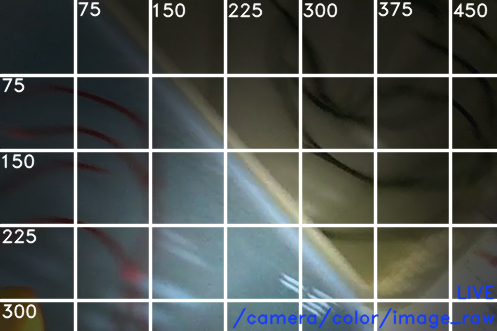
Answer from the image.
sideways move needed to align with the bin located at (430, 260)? right 2.6 inches
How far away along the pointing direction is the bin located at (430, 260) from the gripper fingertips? 3.7 inches
